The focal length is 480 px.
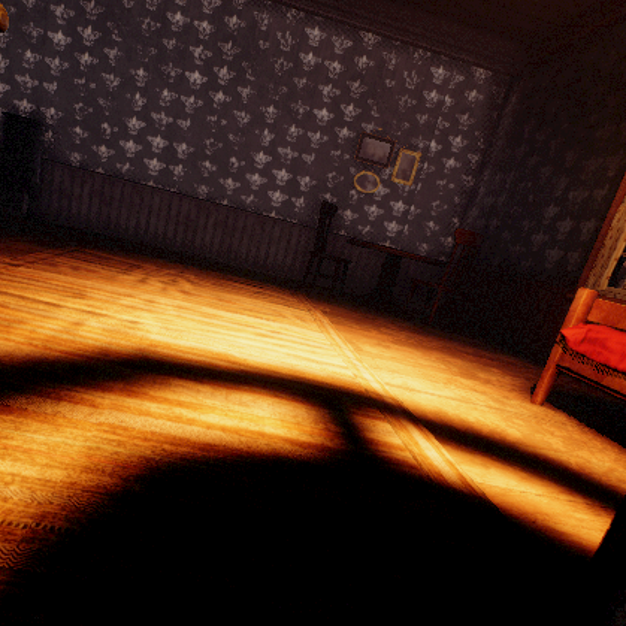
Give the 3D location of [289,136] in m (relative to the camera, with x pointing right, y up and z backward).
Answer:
(-0.42, 2.72, -7.94)

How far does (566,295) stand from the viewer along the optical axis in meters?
5.43

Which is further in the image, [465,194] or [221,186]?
[465,194]

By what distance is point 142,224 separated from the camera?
7755 mm

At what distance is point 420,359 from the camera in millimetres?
3948

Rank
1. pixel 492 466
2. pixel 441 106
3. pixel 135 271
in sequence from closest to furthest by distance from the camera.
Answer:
pixel 492 466, pixel 135 271, pixel 441 106

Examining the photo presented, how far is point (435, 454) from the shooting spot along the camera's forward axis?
74.1 inches

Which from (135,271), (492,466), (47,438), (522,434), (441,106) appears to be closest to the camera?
(47,438)

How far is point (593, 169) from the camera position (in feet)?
19.2

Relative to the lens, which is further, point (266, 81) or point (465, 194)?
point (465, 194)

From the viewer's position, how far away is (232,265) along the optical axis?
7640 mm

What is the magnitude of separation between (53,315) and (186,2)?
6.80 meters

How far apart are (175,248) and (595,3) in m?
6.19

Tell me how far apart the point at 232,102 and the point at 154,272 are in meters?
4.25

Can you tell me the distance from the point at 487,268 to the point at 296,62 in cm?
421

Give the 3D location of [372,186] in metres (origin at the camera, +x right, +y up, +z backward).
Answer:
(0.92, 2.01, -8.25)

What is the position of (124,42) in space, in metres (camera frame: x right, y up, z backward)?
(-2.80, 3.91, -7.32)

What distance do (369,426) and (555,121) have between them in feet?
20.7

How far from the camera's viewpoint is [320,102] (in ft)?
26.0

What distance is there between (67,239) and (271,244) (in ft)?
11.2

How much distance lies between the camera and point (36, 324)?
205 centimetres

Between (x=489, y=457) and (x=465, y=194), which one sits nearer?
(x=489, y=457)

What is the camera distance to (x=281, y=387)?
214 cm
